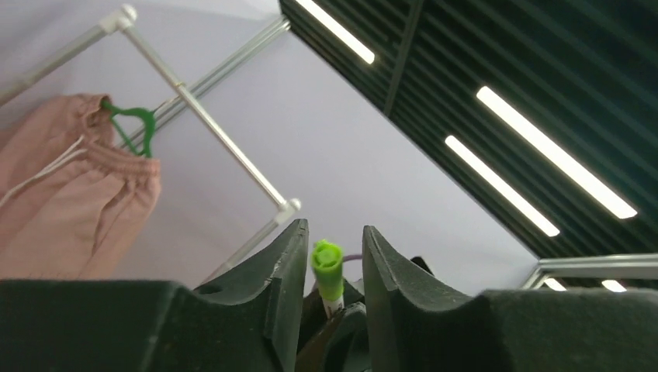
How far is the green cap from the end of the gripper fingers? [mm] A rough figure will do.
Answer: 29mm
